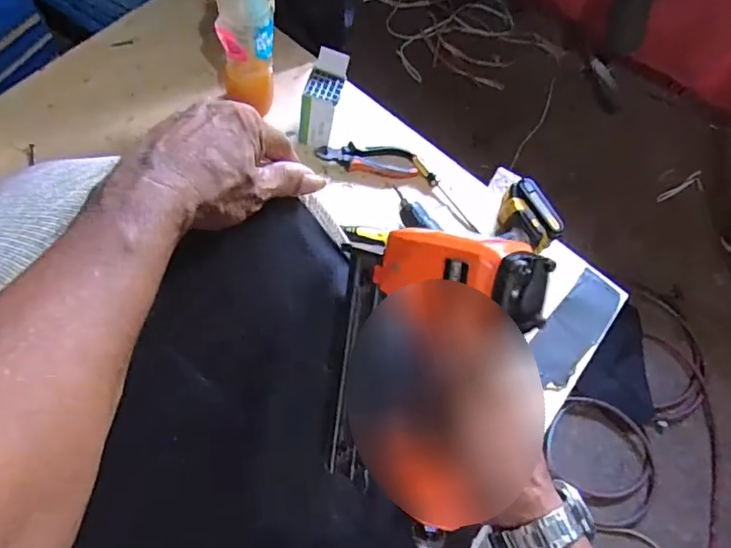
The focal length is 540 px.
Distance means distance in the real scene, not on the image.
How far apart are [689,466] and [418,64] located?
1.273 metres

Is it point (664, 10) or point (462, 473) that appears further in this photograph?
point (664, 10)

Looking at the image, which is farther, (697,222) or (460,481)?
(697,222)

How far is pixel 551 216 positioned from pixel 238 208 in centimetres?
59.5

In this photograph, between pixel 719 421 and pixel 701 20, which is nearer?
pixel 719 421

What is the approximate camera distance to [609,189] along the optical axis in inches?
59.78

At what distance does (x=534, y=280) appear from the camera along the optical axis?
31.7 centimetres

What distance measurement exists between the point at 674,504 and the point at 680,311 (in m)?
0.483

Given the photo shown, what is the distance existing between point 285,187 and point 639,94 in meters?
1.550

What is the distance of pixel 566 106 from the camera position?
1589mm

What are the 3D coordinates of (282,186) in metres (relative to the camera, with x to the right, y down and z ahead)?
(-0.058, -0.062, 0.378)

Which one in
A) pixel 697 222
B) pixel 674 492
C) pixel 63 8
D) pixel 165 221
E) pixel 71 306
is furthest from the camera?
pixel 697 222

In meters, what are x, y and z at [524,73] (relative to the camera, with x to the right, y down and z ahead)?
(0.485, -0.611, 1.632)

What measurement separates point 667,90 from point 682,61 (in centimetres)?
18.5

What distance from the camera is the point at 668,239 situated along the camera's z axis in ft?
4.854

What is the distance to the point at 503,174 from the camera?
94.4 centimetres

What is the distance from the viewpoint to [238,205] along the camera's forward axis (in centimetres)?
34.3

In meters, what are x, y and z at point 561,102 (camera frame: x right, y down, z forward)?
(0.581, -0.509, 1.591)

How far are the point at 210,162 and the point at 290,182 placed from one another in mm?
73

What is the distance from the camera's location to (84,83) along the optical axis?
85.7 centimetres

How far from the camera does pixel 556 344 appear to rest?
80.8cm

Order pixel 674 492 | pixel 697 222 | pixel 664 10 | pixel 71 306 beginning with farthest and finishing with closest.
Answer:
pixel 664 10 → pixel 697 222 → pixel 674 492 → pixel 71 306

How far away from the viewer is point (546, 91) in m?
1.611
